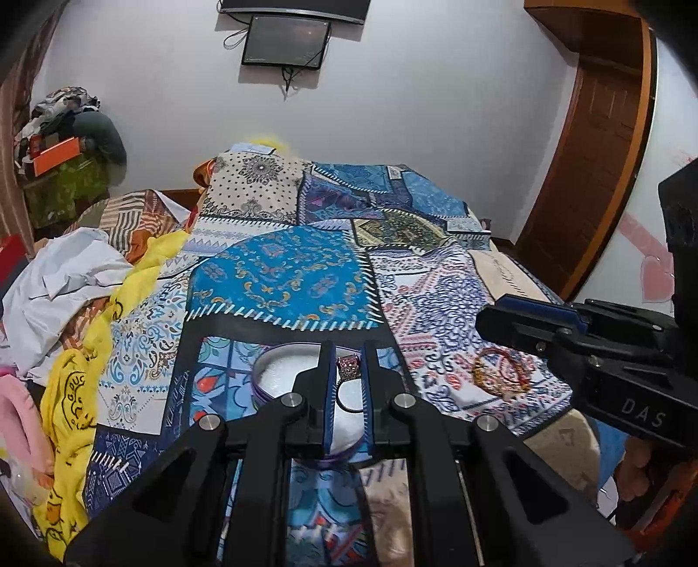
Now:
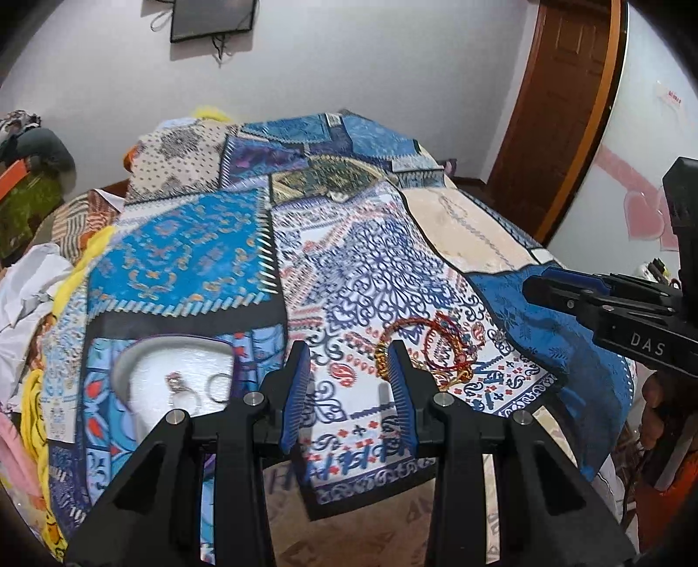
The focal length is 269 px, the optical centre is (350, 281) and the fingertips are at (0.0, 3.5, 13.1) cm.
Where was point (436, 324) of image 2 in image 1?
[506, 354]
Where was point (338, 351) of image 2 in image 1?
[450, 366]
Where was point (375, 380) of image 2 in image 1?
[473, 387]
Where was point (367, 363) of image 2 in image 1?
[467, 375]
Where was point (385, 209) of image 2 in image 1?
[464, 268]
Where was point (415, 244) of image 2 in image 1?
[485, 297]
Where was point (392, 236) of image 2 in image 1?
[472, 289]
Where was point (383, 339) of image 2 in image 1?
[476, 360]
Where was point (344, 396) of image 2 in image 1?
[456, 395]
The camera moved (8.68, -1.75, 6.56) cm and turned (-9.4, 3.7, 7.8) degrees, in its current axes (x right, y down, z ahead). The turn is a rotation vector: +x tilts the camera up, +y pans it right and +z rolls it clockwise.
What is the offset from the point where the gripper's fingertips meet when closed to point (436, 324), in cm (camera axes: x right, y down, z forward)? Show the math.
Match in image 1: (506, 354)
Lens distortion: too large to triangulate
Estimated depth ≈ 18.1 cm
Right of the camera ≈ 6.1 cm
Down from the camera ≈ 3.0 cm
From the fingertips = (right, down, depth) - fingertips = (6.1, 3.0, 18.1) - (0.0, 3.5, 13.1) = (6.1, -0.5, 5.0) cm
Between the fingers? no
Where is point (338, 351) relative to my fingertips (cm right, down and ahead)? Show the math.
Match in image 1: (450, 366)
Lens distortion: too large to triangulate
Estimated depth ≈ 16.3 cm
Right of the camera ≈ -0.7 cm
Down from the camera ≈ 4.4 cm
From the fingertips = (right, down, depth) - fingertips = (-0.7, 4.4, 16.3) - (0.0, 3.5, 13.1) = (-0.7, 0.9, 3.2) cm
Between the fingers? no
